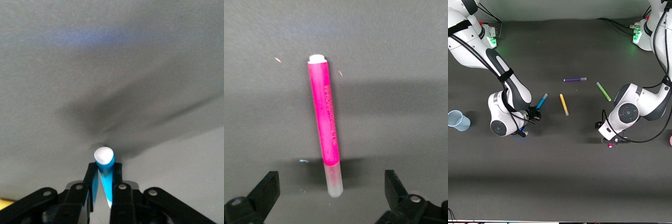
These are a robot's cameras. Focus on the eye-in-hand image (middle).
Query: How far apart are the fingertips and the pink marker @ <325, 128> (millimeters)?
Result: Something like 50 millimeters.
